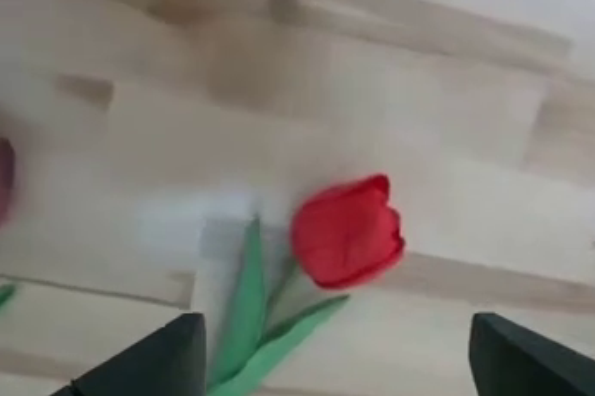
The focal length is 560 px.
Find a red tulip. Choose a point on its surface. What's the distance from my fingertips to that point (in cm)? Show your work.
Where the fingertips would meet: at (354, 344), depth ≈ 10.9 cm
Red tulip: at (346, 235), depth ≈ 21.5 cm
Ahead = object depth − fingertip depth = 21.5 − 10.9 = 10.6 cm
Right of the fingertips ≈ 0.7 cm
Down from the fingertips ≈ -2.4 cm
Distance = √(ahead² + right² + down²) = √(10.6² + 0.7² + (-2.4)²) = 10.9 cm
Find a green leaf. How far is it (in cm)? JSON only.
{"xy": [243, 326], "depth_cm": 24.7}
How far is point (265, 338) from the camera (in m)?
0.250
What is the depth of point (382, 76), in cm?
22.6
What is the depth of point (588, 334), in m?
0.272
